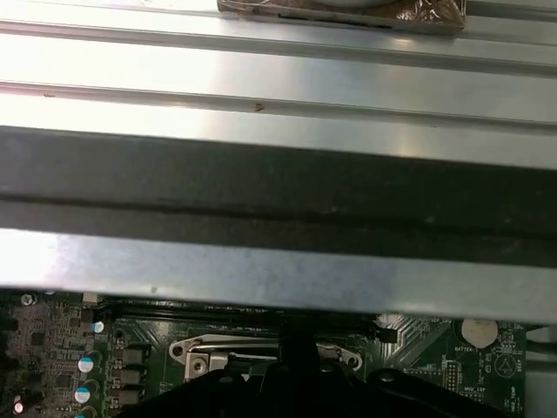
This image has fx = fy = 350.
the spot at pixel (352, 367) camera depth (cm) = 18.3
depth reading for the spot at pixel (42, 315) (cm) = 18.2
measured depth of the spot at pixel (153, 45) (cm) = 22.1
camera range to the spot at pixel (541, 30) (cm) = 22.9
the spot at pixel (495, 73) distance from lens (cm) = 22.5
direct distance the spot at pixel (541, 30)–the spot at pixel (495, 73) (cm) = 4.5
